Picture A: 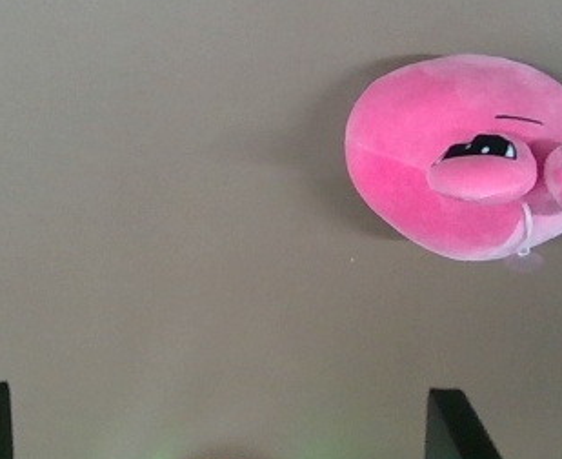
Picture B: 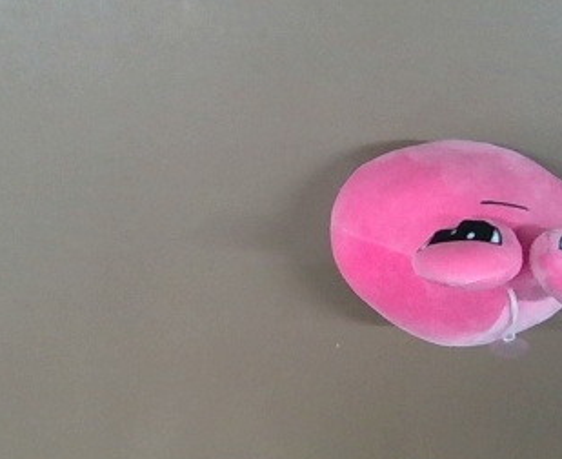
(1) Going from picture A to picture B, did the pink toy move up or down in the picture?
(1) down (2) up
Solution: 1
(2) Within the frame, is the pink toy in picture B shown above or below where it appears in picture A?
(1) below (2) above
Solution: 1
